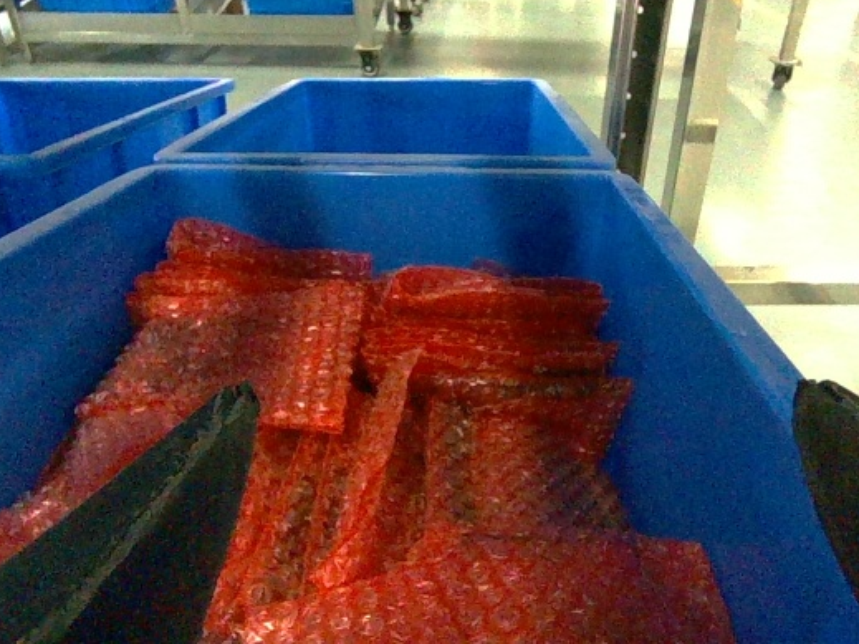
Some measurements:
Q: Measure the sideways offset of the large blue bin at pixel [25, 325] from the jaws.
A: left: 8.9 inches
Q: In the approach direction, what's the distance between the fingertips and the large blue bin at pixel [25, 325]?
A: 7.3 inches
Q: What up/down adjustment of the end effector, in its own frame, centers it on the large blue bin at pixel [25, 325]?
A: down: 4.7 inches
